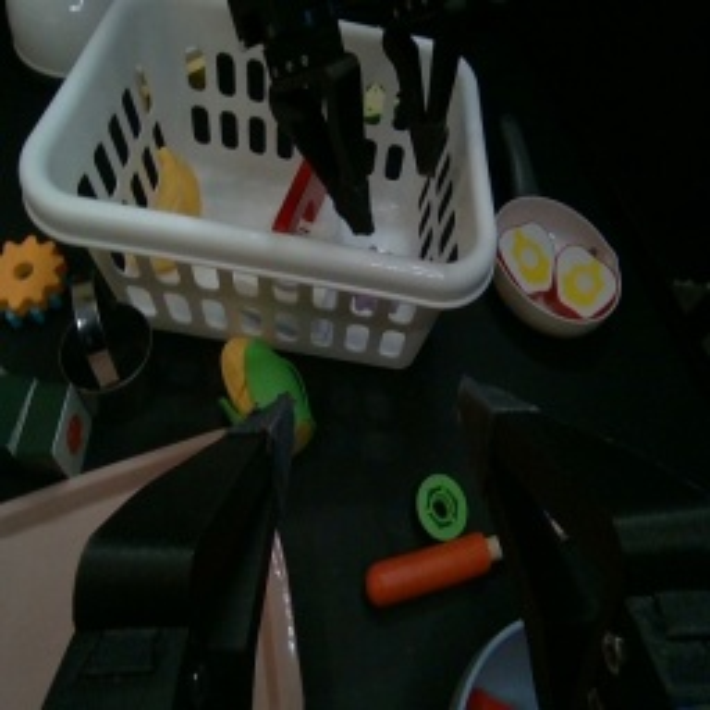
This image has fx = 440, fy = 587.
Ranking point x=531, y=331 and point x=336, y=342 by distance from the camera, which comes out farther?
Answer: Point x=531, y=331.
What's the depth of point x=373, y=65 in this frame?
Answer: Roughly 38.4 centimetres.
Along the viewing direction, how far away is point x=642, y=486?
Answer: Roughly 7.9 centimetres.
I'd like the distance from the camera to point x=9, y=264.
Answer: Roughly 33.0 centimetres.
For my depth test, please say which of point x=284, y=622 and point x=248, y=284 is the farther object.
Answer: Point x=248, y=284.
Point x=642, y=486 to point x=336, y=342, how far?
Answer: Roughly 25.8 centimetres.
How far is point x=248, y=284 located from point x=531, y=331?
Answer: Roughly 25.8 centimetres.
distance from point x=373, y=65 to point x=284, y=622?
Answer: Roughly 34.0 centimetres.
